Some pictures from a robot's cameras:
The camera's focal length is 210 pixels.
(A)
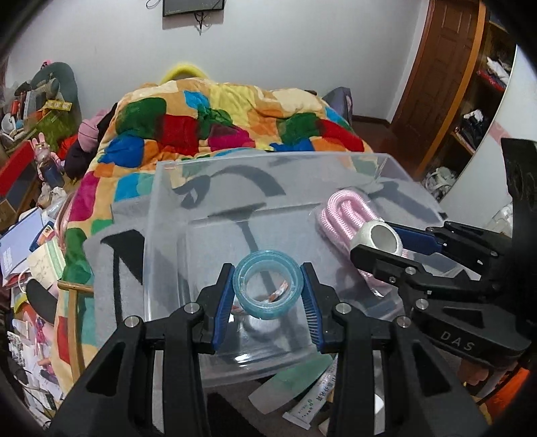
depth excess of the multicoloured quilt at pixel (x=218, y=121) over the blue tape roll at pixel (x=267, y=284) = 43 cm
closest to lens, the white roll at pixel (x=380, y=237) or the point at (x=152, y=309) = The point at (x=152, y=309)
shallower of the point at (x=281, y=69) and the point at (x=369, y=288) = The point at (x=369, y=288)
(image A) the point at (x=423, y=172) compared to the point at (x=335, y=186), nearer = The point at (x=335, y=186)
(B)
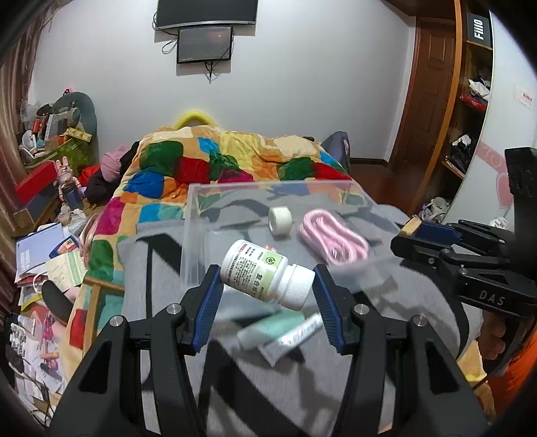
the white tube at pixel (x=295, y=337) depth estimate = 18 cm
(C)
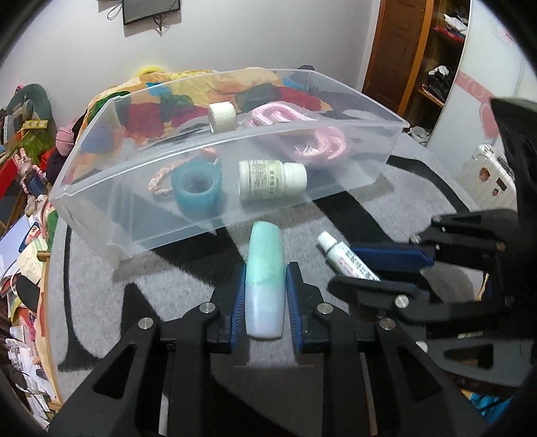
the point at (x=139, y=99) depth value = 16 cm
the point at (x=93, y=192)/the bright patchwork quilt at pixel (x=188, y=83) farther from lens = The bright patchwork quilt at pixel (x=188, y=83)
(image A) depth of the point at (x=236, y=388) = 12 cm
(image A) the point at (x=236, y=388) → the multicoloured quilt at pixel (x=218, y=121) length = 67 cm
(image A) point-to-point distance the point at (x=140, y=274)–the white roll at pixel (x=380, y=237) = 21 cm
